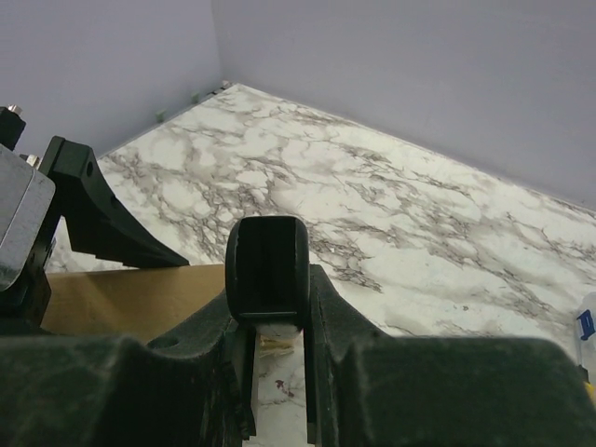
Along the camera's viewing axis, point [523, 196] is 23.3 inches out.
The scene depth at point [16, 121] is 4.8 inches.
Measured from the camera, the farther of point [225, 191] and point [569, 318] is point [225, 191].
Looking through the camera, point [319, 241] is about 20.7 inches away.
From the lens, point [345, 273] is about 19.2 inches away.
From the viewpoint of this photo, point [418, 136] is 27.1 inches away.
